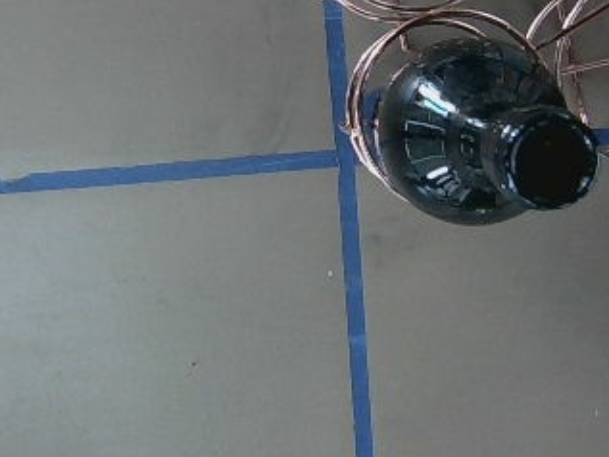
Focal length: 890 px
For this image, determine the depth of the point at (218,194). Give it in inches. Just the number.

19.5

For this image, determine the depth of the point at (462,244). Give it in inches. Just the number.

19.7

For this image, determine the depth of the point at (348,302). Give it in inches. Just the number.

19.9

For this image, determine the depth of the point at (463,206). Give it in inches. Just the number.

12.9

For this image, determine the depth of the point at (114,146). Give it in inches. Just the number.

19.3

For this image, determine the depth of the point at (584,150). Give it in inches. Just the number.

9.2

